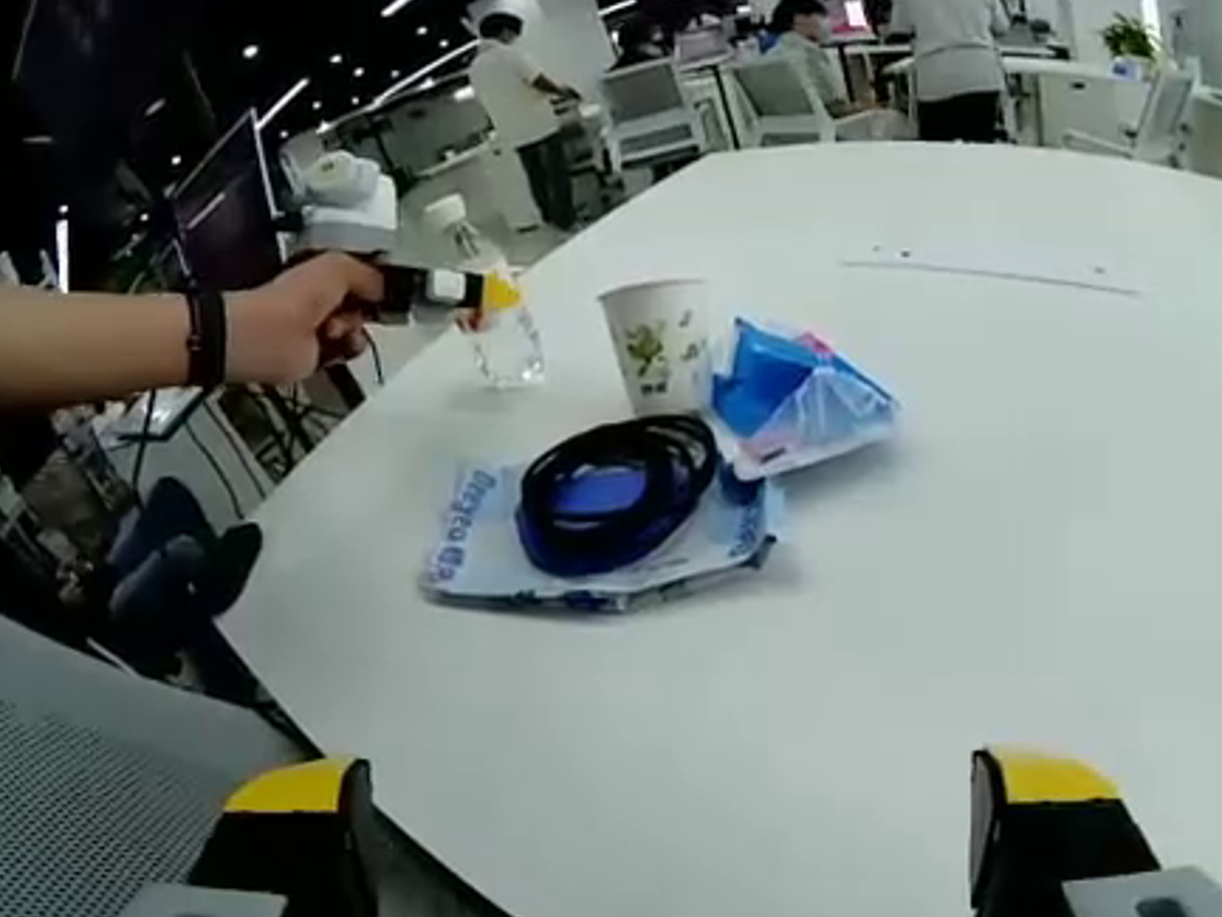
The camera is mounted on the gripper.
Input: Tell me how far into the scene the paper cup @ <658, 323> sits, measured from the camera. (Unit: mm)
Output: 333 mm
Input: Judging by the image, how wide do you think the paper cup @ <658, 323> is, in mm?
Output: 57 mm
